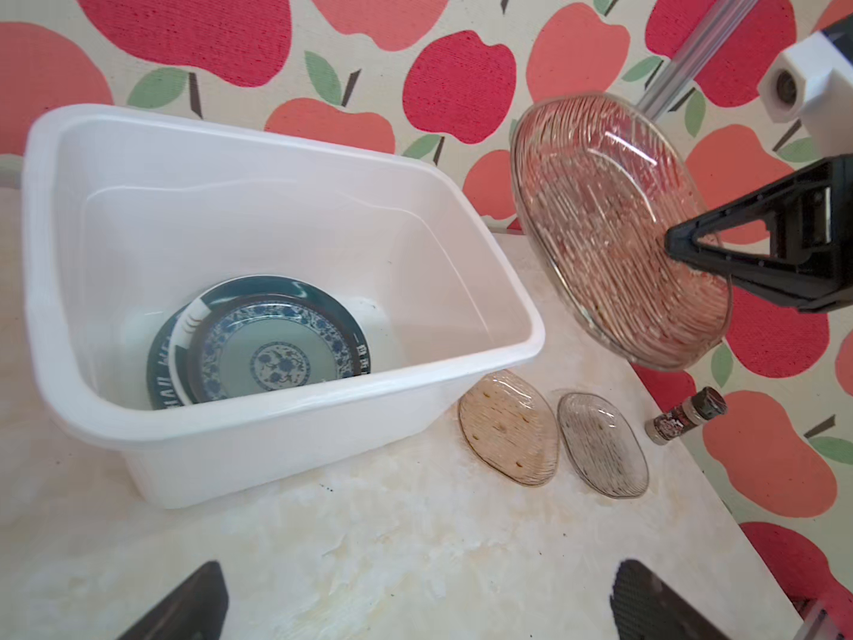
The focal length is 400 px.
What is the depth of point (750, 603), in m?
0.53
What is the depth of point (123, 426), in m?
0.17
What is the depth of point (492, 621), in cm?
37.3
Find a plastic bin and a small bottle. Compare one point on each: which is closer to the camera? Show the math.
Plastic bin: pixel (166, 204), depth ≈ 32.0 cm
Small bottle: pixel (706, 406), depth ≈ 56.0 cm
Comparison: 32.0 < 56.0
Closer: plastic bin
